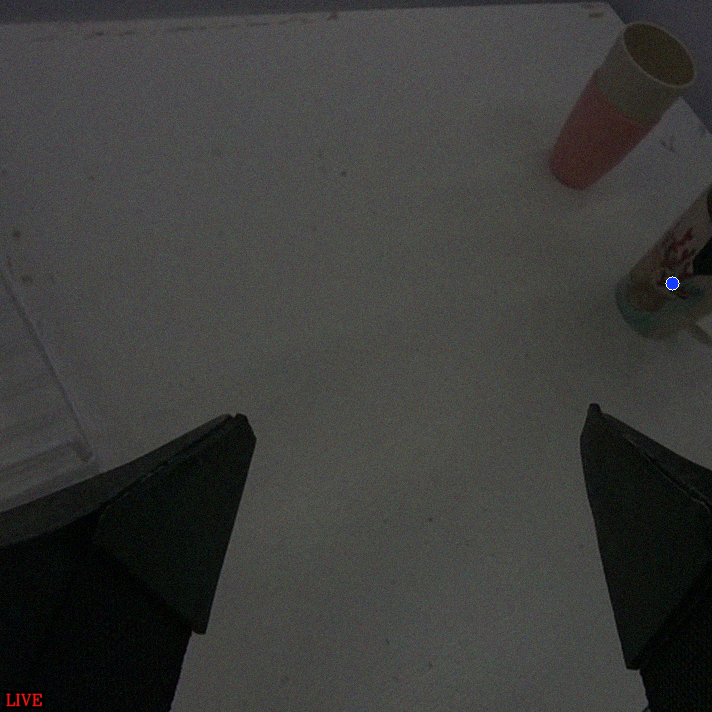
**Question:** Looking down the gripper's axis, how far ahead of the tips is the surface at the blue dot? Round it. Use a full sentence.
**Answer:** The gripper's remaining advance to be level with the surface at the blue dot is 30 cm.

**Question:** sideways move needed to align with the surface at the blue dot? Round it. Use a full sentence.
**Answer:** Taken left-right from the claw, the surface at the blue dot is located 21 cm to the right.

